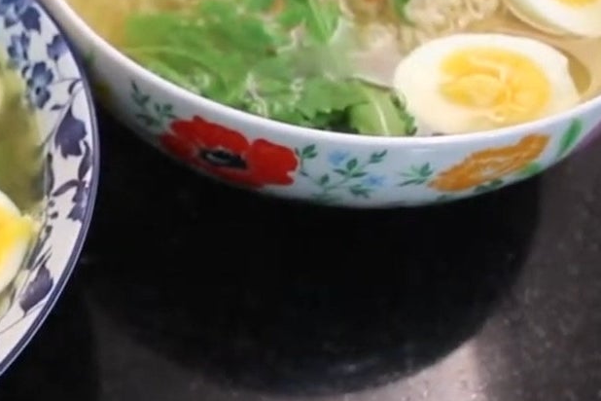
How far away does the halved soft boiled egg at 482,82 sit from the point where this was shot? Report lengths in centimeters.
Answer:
approximately 51.9 centimeters
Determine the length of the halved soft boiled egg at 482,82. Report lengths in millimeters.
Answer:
approximately 54 millimeters
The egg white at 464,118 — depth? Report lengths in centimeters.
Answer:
approximately 50.9 centimeters
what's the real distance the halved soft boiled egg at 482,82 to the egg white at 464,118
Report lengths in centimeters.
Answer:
approximately 1.6 centimeters
